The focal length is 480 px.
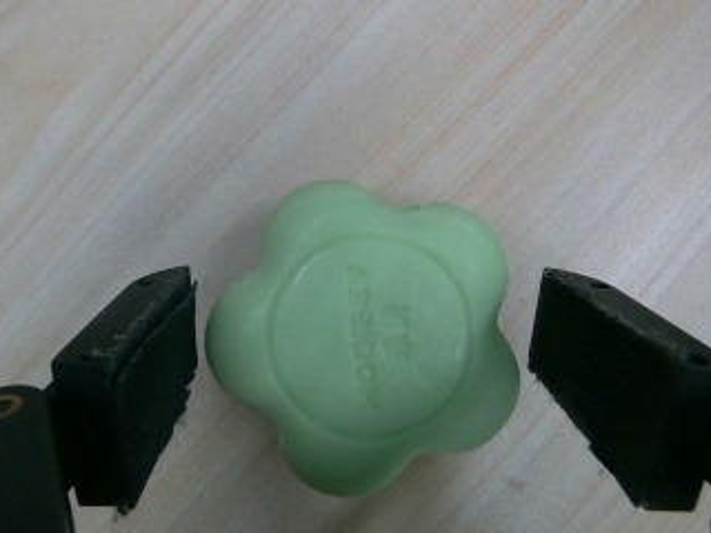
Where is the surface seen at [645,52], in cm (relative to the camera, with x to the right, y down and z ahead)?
(7.9, -5.9, 13.6)

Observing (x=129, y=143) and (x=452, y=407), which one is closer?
(x=452, y=407)

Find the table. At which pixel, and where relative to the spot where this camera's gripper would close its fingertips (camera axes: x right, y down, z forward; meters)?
(72, 134), offset (-0.080, -0.043, 0.013)

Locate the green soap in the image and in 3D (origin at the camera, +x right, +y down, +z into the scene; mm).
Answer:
(363, 338), at (1, 13, 90)

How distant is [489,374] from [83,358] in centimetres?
7.1

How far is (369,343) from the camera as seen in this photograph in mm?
90

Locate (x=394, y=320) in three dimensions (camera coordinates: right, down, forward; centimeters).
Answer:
(0.7, 1.0, 9.0)

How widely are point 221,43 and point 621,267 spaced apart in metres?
0.12

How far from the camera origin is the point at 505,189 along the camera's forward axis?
0.431 ft

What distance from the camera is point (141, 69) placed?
128 mm

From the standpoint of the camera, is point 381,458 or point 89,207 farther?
point 89,207

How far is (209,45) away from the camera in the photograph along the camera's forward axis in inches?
5.11

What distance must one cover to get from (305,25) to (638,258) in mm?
110

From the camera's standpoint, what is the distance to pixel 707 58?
137mm

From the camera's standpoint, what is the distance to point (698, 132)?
0.444ft

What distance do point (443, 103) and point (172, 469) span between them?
12.1 cm

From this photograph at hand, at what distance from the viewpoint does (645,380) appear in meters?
0.07

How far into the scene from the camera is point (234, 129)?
0.13 m
